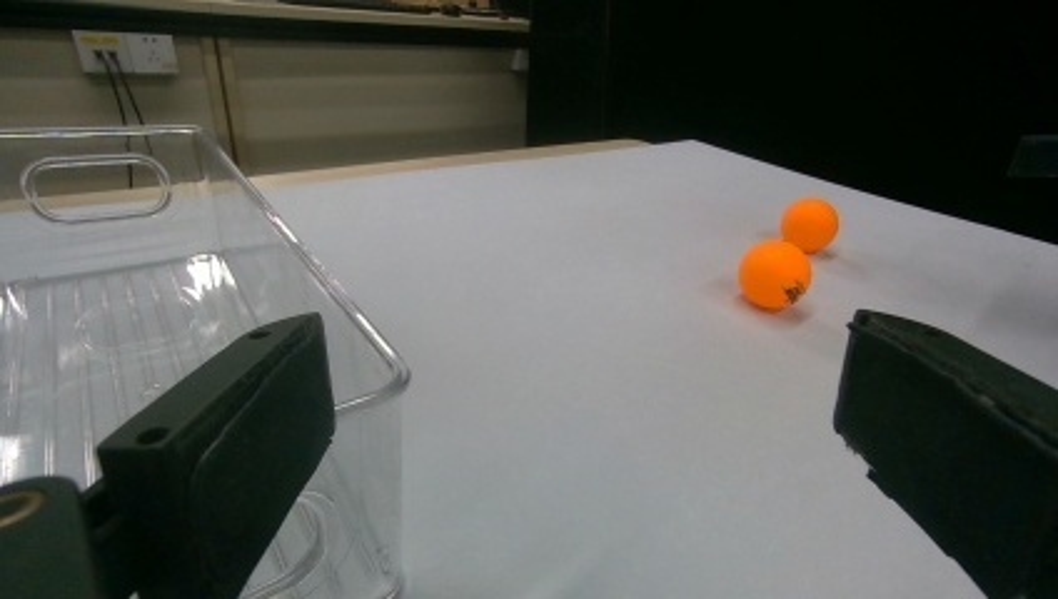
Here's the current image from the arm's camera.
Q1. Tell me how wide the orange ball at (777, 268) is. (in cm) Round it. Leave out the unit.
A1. 4

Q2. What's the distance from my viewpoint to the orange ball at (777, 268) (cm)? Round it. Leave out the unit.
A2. 30

